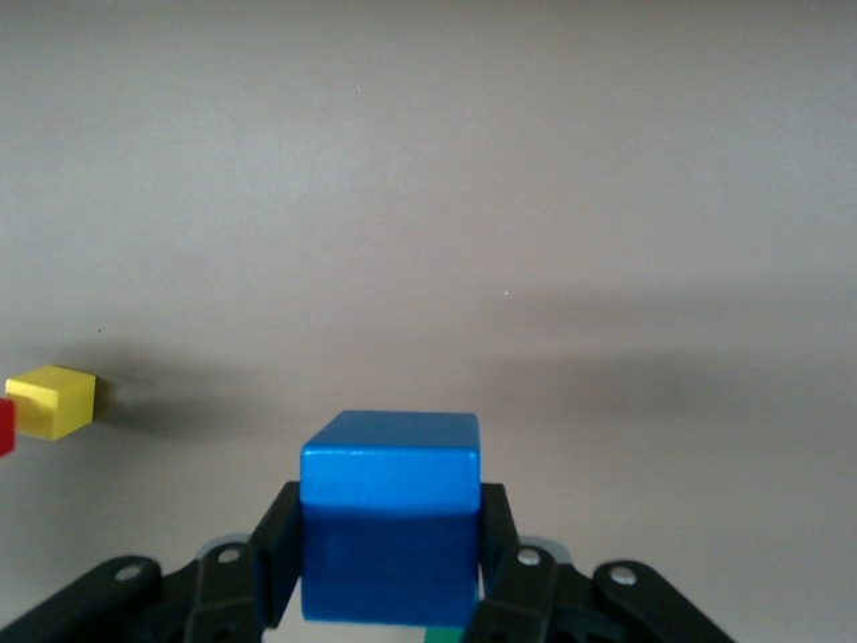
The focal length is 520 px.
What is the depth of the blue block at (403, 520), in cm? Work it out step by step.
Actual size ≈ 4.8 cm
Edges: (301, 520), (480, 520)
Size in pixels = 480 - 301 = 179 px
Depth = focal length × actual size / size in pixels = 520 × 4.8 / 179 = 13.9 cm
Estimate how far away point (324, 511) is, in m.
0.140
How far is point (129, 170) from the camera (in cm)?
46.1
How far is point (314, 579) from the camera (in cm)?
14.0
